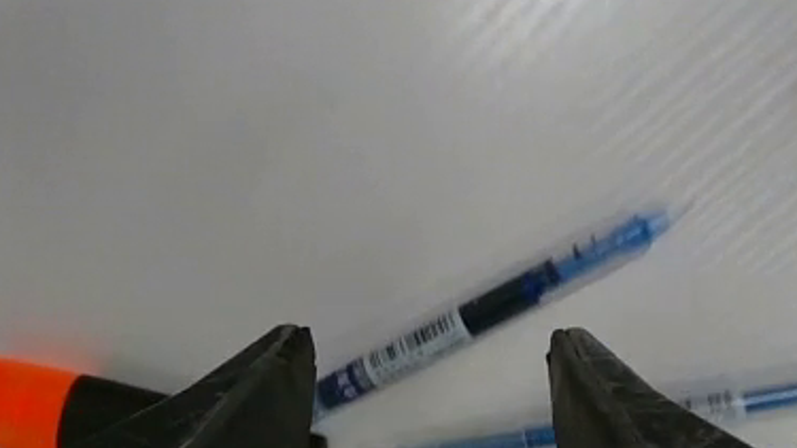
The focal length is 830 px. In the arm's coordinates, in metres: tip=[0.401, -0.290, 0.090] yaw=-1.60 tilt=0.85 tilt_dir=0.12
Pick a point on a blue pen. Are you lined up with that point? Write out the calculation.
Blue pen: pixel (572, 266)
Going straight down, the gripper lands at: (482, 299)
Offset right in the image ≈ 0.024 m
Offset up in the image ≈ 0.009 m
Image right, in the arm's axes = (cos(yaw), sin(yaw)) = (cos(-1.60), sin(-1.60)) = (-0.029, -1.000)
Image up, in the arm's axes = (-sin(yaw), cos(yaw)) = (1.000, -0.029)
Move = offset right × image right + offset up × image up = 0.024 × (-0.029, -1.000) + 0.009 × (1.000, -0.029) = (0.008, -0.024) m
New position = tip + move = (0.401, -0.290) + (0.008, -0.024) = (0.409, -0.314) m
Length of the move = √(0.008² + (-0.024)²) = 0.025 m
Lined up (within 0.02 m)? 0.025 ≥ 0.02, so no
